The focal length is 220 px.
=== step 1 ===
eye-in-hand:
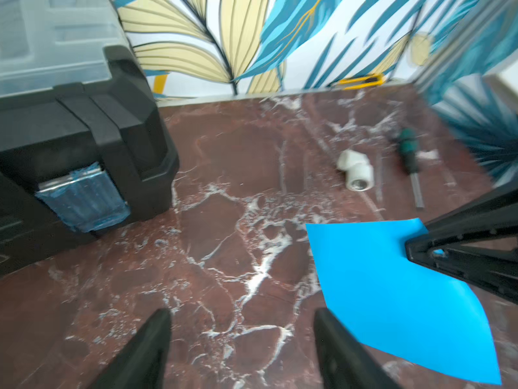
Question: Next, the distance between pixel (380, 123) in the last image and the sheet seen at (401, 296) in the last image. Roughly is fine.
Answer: around 423 millimetres

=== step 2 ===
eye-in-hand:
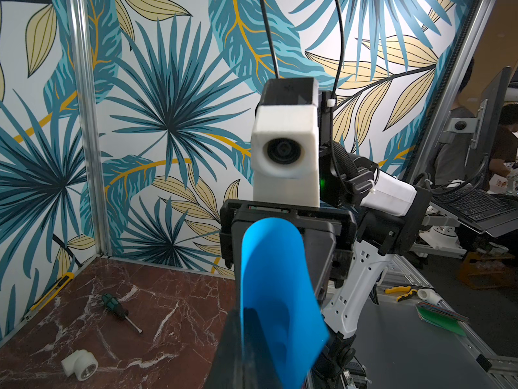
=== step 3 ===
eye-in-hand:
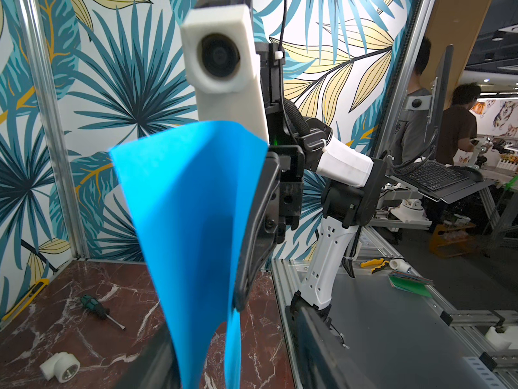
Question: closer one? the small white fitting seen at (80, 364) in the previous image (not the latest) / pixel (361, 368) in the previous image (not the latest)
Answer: the small white fitting seen at (80, 364) in the previous image (not the latest)

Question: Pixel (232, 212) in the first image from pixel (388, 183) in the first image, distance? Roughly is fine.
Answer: around 305 millimetres

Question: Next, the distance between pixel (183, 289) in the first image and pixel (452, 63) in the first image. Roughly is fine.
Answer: around 783 millimetres

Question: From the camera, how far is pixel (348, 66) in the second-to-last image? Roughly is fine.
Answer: around 623 millimetres

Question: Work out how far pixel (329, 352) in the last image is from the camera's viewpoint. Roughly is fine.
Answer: around 66 millimetres

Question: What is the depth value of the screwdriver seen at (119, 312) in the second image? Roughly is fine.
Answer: around 562 millimetres

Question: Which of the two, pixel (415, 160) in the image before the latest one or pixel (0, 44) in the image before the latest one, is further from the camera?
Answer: pixel (415, 160) in the image before the latest one

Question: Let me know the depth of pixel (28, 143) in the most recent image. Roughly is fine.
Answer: around 558 millimetres

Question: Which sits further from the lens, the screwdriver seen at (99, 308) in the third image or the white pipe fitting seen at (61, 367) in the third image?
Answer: the screwdriver

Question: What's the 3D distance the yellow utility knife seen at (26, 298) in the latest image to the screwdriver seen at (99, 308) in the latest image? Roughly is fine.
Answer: around 232 millimetres

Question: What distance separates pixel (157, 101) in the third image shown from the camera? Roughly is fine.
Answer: around 633 millimetres

